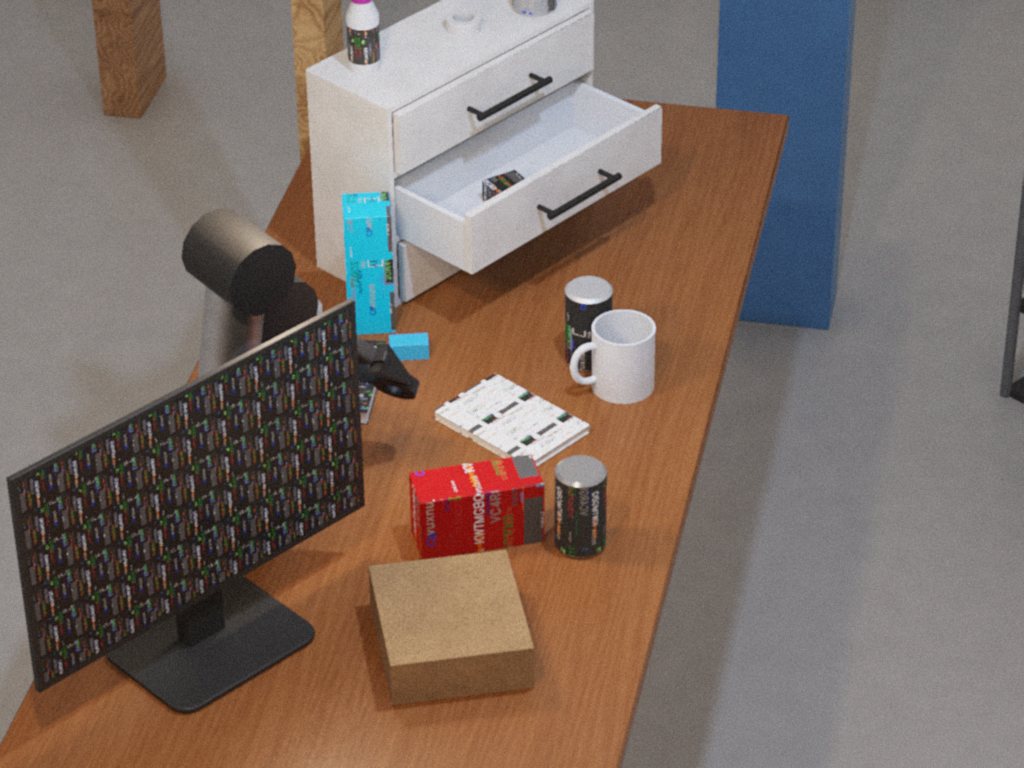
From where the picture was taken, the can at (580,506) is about 3.7 m away.
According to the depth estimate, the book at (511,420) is 4.0 m from the camera.
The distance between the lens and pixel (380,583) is 3.6 m.
